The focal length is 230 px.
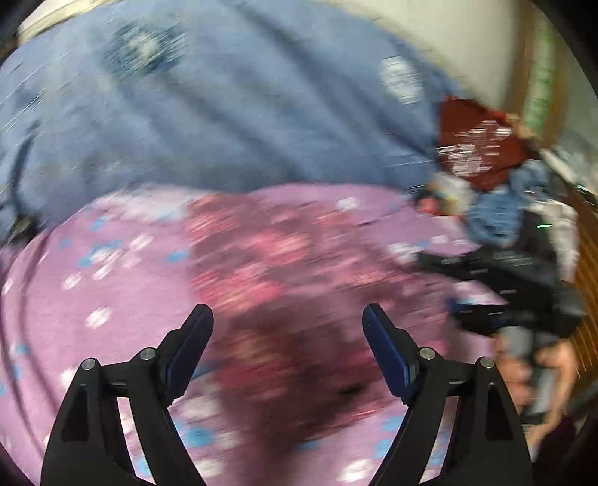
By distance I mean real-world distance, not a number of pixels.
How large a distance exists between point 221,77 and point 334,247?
323 millimetres

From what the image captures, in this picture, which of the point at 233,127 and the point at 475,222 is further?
the point at 475,222

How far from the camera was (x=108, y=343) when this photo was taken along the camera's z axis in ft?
0.54

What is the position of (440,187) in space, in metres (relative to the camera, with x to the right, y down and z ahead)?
(0.397, -0.151, 0.497)

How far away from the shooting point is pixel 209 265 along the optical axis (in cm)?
23.5

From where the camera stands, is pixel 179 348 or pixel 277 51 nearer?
pixel 179 348

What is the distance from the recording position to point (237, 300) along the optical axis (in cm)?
21.0

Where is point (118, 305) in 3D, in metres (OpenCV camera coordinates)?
(-0.197, 0.070, 0.203)

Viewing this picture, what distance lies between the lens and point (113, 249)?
0.26 meters

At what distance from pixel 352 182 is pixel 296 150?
0.467ft

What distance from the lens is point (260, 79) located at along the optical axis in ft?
1.02

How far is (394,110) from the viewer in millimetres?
410

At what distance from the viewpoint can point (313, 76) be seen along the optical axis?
0.33 meters

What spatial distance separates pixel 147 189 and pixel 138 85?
18.0 centimetres

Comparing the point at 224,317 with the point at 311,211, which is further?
the point at 311,211

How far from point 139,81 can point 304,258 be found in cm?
37.5

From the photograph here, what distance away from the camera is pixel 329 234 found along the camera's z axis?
1.075ft

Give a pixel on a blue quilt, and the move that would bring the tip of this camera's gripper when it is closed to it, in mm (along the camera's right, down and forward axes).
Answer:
(224,112), offset (-105, -248, 186)
